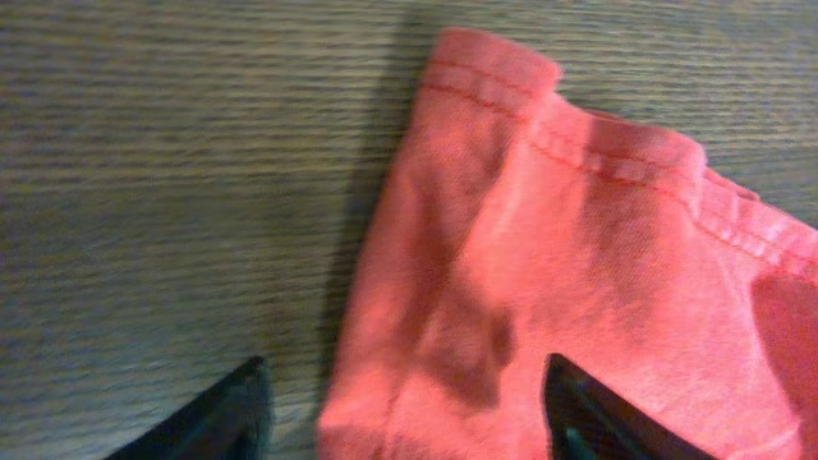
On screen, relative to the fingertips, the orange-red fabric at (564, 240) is higher.
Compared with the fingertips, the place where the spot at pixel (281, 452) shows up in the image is lower.
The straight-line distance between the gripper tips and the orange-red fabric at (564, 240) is 5.8 cm.
